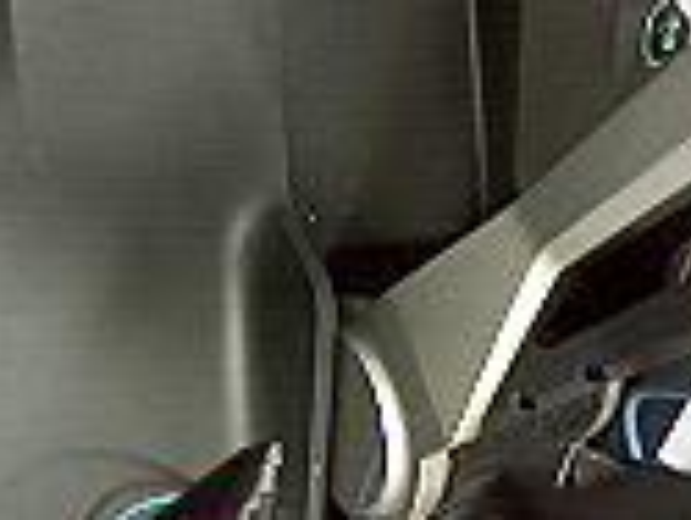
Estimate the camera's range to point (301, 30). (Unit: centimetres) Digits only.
31.9

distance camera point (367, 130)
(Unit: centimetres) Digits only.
35.4

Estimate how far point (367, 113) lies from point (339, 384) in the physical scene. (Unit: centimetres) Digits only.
19.6

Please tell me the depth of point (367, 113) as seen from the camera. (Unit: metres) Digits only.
0.353

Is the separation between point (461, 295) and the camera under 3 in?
Nope.

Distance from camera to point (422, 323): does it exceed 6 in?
Yep.

